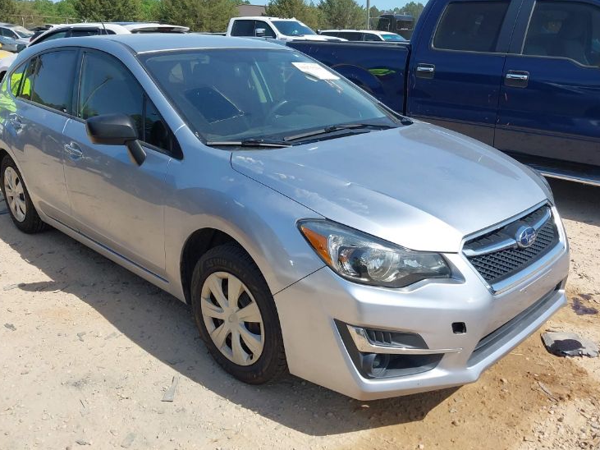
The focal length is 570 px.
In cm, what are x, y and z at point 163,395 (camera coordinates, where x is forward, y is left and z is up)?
(289, 68, -85)

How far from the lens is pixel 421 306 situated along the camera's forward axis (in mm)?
2285

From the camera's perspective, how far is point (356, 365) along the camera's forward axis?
2361 mm

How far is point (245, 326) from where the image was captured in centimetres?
278

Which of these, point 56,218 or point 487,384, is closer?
point 487,384

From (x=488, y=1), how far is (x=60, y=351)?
516 centimetres

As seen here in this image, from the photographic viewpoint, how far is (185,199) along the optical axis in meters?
2.93

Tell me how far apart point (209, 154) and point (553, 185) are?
4749 millimetres

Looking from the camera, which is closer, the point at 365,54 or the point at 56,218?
the point at 56,218

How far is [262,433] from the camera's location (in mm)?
2604

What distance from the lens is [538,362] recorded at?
308cm

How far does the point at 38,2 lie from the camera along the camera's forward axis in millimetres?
73036

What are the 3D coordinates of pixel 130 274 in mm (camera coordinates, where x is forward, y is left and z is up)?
(4252, 1244, -366)

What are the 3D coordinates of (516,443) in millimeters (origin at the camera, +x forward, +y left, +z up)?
(2505, -950, -956)

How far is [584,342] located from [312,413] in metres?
1.66

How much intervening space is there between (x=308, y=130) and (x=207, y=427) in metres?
1.67

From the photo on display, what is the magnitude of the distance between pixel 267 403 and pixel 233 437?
0.87ft

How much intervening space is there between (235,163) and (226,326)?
0.81 meters

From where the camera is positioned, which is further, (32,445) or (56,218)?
(56,218)

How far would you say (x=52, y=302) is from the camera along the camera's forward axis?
385 cm

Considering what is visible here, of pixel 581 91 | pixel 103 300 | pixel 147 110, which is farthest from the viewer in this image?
pixel 581 91

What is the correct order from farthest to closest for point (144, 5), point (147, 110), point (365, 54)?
point (144, 5) → point (365, 54) → point (147, 110)

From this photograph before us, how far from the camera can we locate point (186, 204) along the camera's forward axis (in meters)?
2.92
